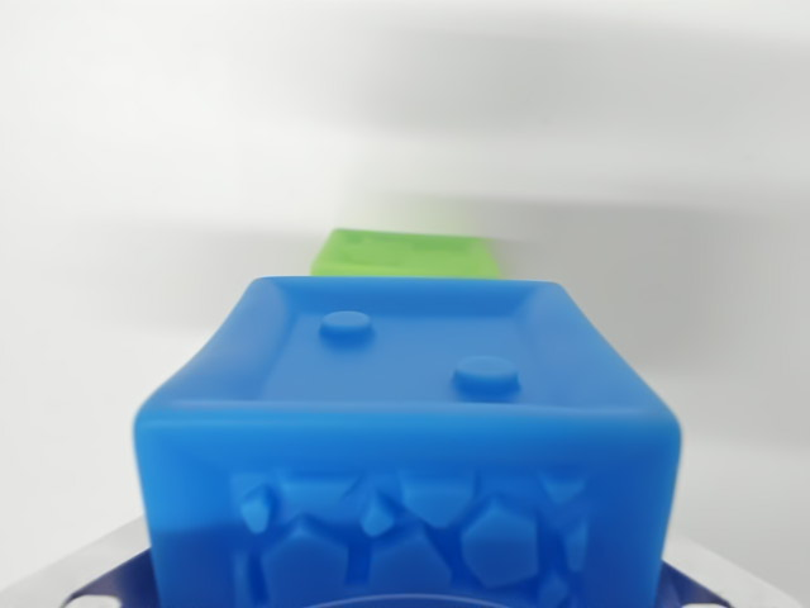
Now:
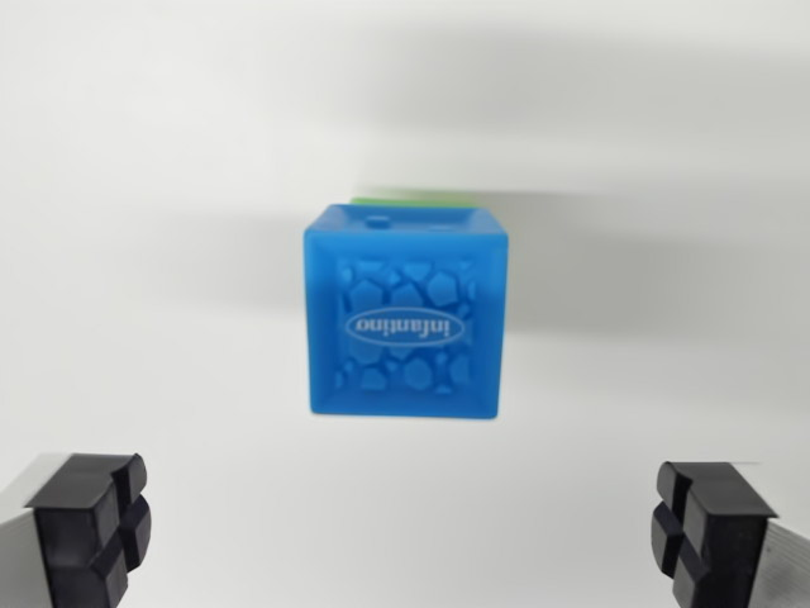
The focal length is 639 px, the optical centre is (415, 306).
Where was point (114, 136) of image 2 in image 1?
[48, 149]
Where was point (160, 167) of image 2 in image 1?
[103, 188]
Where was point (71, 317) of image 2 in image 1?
[0, 359]
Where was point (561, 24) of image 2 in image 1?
[586, 29]
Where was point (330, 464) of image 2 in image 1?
hidden
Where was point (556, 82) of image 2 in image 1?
[578, 98]
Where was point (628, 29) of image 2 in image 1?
[666, 37]
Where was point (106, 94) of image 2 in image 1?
[39, 99]
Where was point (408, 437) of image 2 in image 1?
hidden
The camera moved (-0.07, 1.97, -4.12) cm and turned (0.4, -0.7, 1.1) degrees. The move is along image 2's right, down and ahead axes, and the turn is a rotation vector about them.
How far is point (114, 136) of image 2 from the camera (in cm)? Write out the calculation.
Match in image 1: (48, 149)
Lens distortion: small
Without the rotation = (48, 149) rotated by (-0.4, 0.7, -1.1) degrees = (56, 162)
Disparity in x = 56 − 114 = -58 px
Pixels from centre = 56 − 415 = -359 px
Depth = (focal length × move right − pixels from centre × move ahead) / disparity = (639 × (-0.07) − (-359) × (-4.12)) / (-58) = (-44.73 − 1479.08) / (-58) = -1523.81 / (-58) = 26.3 cm
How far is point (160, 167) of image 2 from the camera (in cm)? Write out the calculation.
Match in image 1: (103, 188)
Lens distortion: small
Without the rotation = (103, 188) rotated by (-0.4, 0.7, -1.1) degrees = (111, 199)
Disparity in x = 111 − 160 = -49 px
Pixels from centre = 111 − 415 = -304 px
Depth = (focal length × move right − pixels from centre × move ahead) / disparity = (639 × (-0.07) − (-304) × (-4.12)) / (-49) = (-44.73 − 1252.48) / (-49) = -1297.21 / (-49) = 26.5 cm
